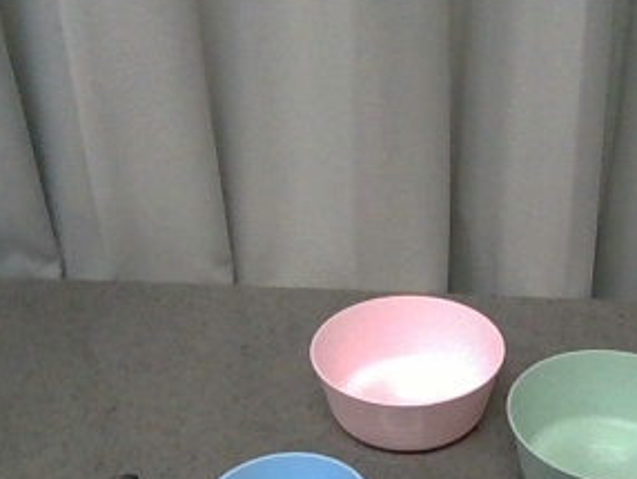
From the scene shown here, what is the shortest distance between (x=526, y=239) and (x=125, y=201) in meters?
0.304

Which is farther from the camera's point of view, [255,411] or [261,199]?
[261,199]

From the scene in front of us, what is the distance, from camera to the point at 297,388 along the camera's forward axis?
0.587m

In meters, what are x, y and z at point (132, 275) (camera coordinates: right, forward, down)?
(-0.147, 0.729, 0.029)

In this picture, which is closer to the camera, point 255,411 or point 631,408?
point 631,408

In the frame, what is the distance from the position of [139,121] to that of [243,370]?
0.192 m

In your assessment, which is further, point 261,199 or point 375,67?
point 261,199

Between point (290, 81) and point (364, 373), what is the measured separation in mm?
211

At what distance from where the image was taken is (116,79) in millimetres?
632

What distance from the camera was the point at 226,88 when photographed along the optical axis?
659mm

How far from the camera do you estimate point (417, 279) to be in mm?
689

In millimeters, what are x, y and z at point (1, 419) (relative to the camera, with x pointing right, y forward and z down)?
(-201, 582, 116)

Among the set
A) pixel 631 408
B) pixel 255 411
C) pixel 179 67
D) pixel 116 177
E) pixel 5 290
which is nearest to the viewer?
pixel 631 408

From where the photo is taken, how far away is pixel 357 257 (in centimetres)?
68.7

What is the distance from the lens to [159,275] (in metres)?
0.726

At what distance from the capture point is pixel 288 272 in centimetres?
71.8

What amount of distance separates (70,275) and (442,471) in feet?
1.256

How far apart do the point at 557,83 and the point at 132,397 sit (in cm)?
35.4

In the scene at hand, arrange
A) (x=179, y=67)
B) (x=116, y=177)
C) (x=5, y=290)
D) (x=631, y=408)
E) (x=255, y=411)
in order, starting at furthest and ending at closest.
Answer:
(x=5, y=290)
(x=116, y=177)
(x=179, y=67)
(x=255, y=411)
(x=631, y=408)

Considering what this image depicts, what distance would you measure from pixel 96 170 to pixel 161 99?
80 mm

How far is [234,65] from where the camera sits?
64.8 cm

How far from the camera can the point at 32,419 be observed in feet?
1.900

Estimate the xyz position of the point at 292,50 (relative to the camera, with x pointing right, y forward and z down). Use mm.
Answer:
(-16, 624, -129)
